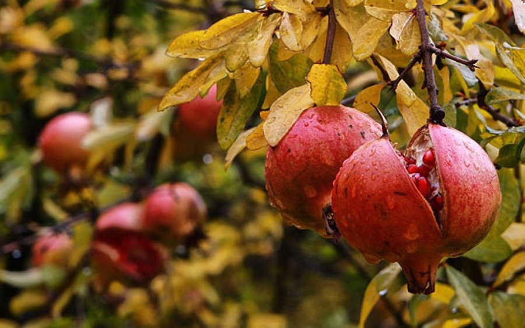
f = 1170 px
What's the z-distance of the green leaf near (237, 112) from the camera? approx. 652 millimetres
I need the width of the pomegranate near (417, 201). approx. 75 millimetres
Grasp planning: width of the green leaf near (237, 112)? approx. 16 millimetres
